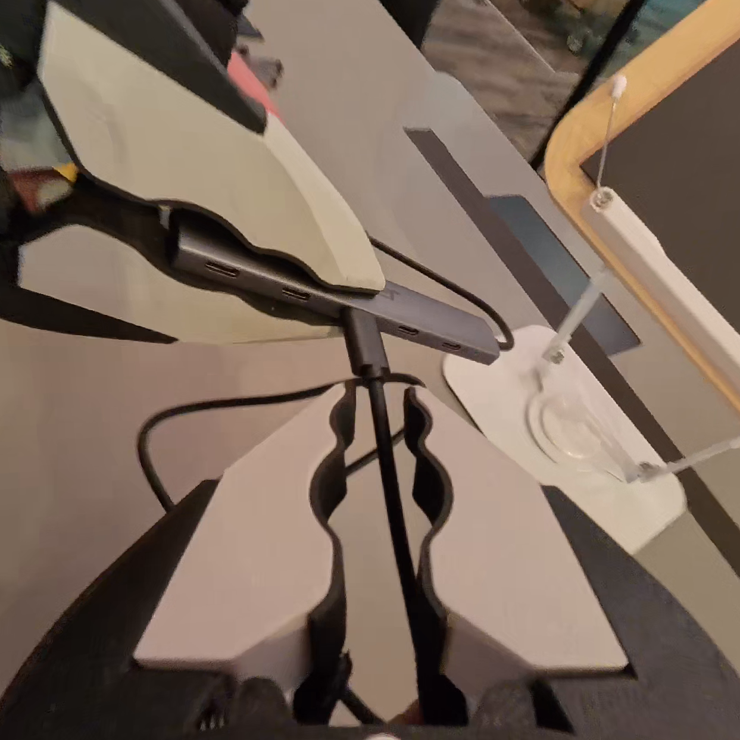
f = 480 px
the spot at pixel <105, 127> distance from lens: 11.1 cm.
the spot at pixel <150, 274> distance from lens: 13.4 cm.
the spot at pixel <199, 373> distance from lens: 35.7 cm.
